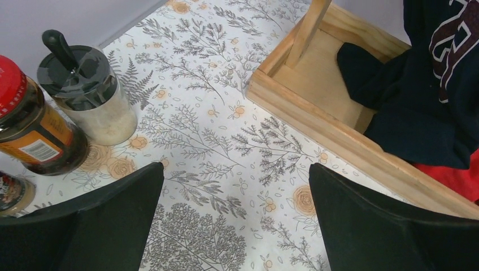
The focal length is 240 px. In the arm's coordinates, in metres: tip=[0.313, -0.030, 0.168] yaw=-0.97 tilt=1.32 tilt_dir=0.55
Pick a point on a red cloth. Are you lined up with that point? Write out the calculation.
Red cloth: pixel (460, 180)
Going straight down, the gripper lands at: (216, 211)
Gap right in the image ≈ 0.329 m
Gap up in the image ≈ 0.043 m
Image right, in the arm's axes = (cos(yaw), sin(yaw)) = (cos(-0.97), sin(-0.97)) = (0.565, -0.825)
Image up, in the arm's axes = (-sin(yaw), cos(yaw)) = (0.825, 0.565)
Move = gap right × image right + gap up × image up = 0.329 × (0.565, -0.825) + 0.043 × (0.825, 0.565) = (0.221, -0.247) m
Goal = tip + move = (0.313, -0.030) + (0.221, -0.247) = (0.534, -0.277) m
Length of the move = √(0.221² + (-0.247)²) = 0.331 m
Lined up (within 0.02 m)? 0.331 ≥ 0.02, so no
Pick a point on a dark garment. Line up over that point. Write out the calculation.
Dark garment: pixel (421, 93)
Going straight down, the gripper lands at: (216, 211)
Gap right in the image ≈ 0.240 m
Gap up in the image ≈ 0.131 m
Image right, in the arm's axes = (cos(yaw), sin(yaw)) = (cos(-0.97), sin(-0.97)) = (0.565, -0.825)
Image up, in the arm's axes = (-sin(yaw), cos(yaw)) = (0.825, 0.565)
Move = gap right × image right + gap up × image up = 0.240 × (0.565, -0.825) + 0.131 × (0.825, 0.565) = (0.244, -0.124) m
Goal = tip + move = (0.313, -0.030) + (0.244, -0.124) = (0.557, -0.154) m
Length of the move = √(0.244² + (-0.124)²) = 0.274 m
Lined up to begin with (within 0.02 m)? 0.274 ≥ 0.02, so no
